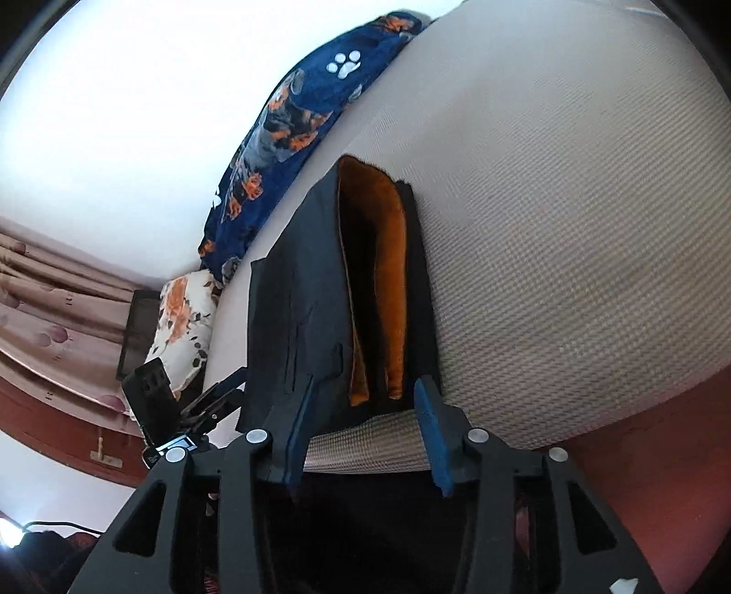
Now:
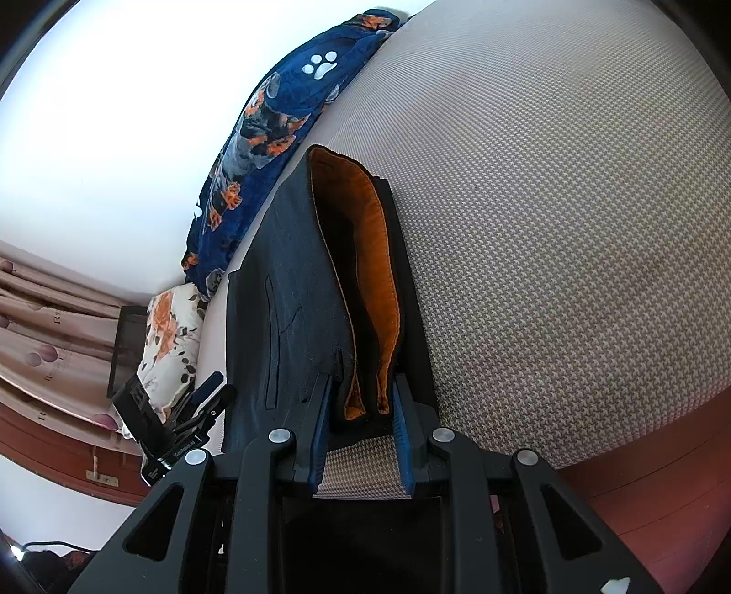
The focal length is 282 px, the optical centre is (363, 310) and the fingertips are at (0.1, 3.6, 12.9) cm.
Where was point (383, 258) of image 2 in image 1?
[399, 260]
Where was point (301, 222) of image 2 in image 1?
[325, 225]
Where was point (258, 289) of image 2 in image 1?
[280, 283]
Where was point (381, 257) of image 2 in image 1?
[397, 259]
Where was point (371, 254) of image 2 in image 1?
[389, 256]
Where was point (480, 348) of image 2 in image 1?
[482, 336]
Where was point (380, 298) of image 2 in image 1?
[393, 296]
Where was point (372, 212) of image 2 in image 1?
[394, 217]
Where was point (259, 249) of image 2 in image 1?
[284, 246]
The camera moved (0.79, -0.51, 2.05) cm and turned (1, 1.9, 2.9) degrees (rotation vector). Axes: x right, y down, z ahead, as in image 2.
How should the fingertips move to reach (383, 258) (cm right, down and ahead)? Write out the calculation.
In image 1: (399, 260)
Lens distortion: small
Corrected for the turn = (399, 260) rotated by (-1, -1.9, -2.9) degrees = (387, 264)
Parallax in y = 264 - 258 = 6 px, too small to triangulate
Depth ~ 15.7 cm
Right of the camera = (x - centre x) * depth / focal length = (383 - 363) * 15.7 / 282 = 1.1 cm
Down from the camera = (y - centre y) * depth / focal length = (258 - 310) * 15.7 / 282 = -2.9 cm
From the fingertips = (right, down, depth) - fingertips = (1.1, -2.9, 15.7) - (0.1, 3.6, 12.9) = (1.0, -6.5, 2.8) cm
Would closing now pinch that exact spot? no
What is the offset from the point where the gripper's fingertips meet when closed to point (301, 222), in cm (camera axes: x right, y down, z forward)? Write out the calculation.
In image 1: (325, 225)
Lens distortion: too large to triangulate
Depth ~ 15.1 cm
Right of the camera ~ -3.5 cm
Down from the camera ~ -4.9 cm
From the fingertips = (right, down, depth) - fingertips = (-3.5, -4.9, 15.1) - (0.1, 3.6, 12.9) = (-3.6, -8.5, 2.2) cm
Would closing now pinch that exact spot? no
